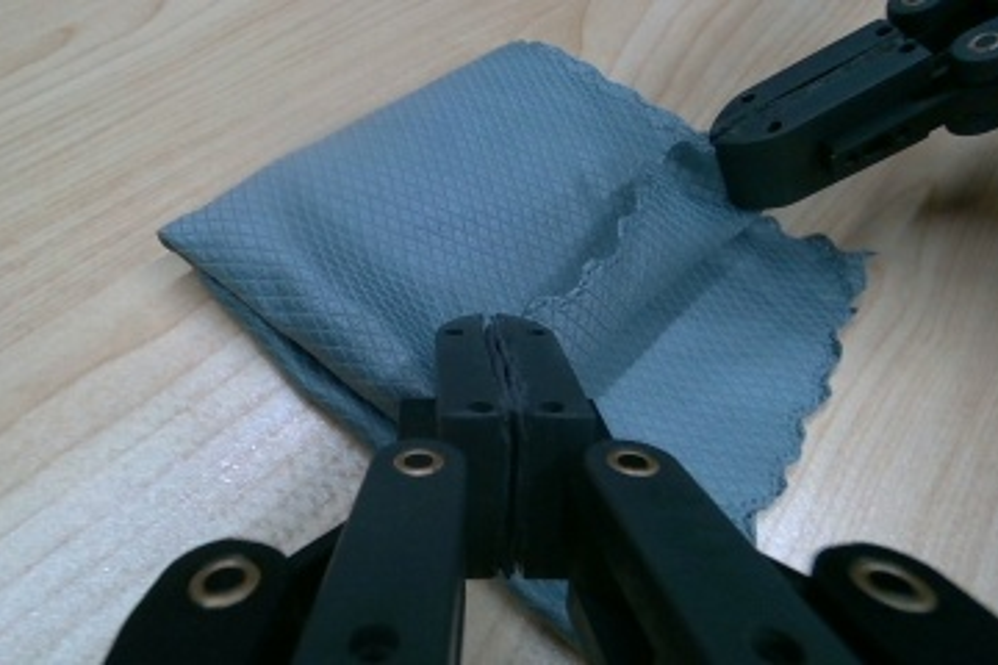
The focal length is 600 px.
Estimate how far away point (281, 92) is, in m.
0.180
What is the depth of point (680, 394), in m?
0.123
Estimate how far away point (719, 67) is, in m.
0.208
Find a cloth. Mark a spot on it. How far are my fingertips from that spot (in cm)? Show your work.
Where the fingertips would meet: at (481, 372), depth ≈ 11.4 cm
Cloth: at (517, 198), depth ≈ 14.0 cm
Forward = object depth - fingertip depth = 14.0 - 11.4 = 2.6 cm
Right of the fingertips ≈ 1.1 cm
Down from the fingertips ≈ -3.9 cm
Straight-line distance = sqrt(forward^2 + right^2 + down^2) = sqrt(2.6^2 + 1.1^2 + (-3.9)^2) = 4.8 cm
